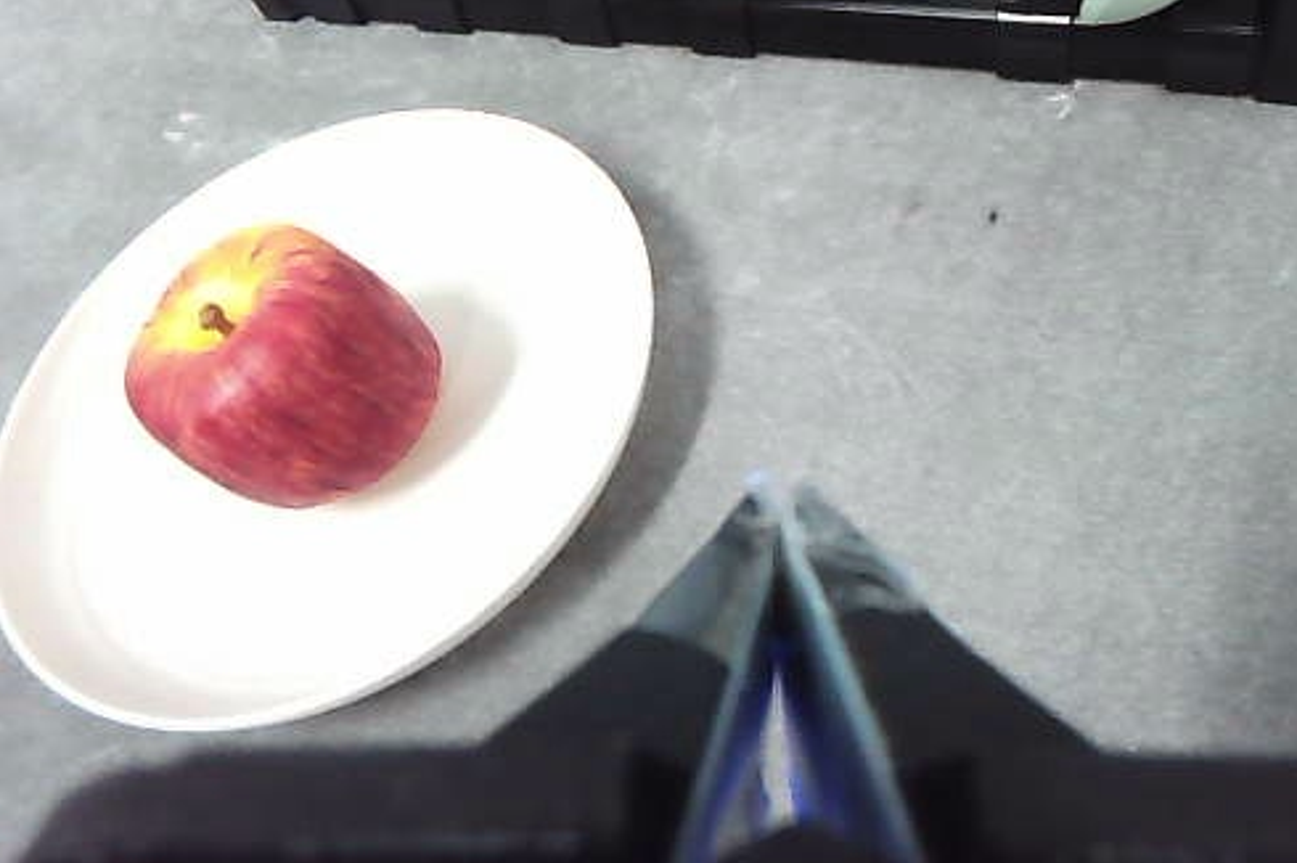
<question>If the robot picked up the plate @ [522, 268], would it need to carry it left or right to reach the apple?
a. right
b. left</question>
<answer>b</answer>
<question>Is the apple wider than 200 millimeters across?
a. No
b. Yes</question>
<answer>a</answer>
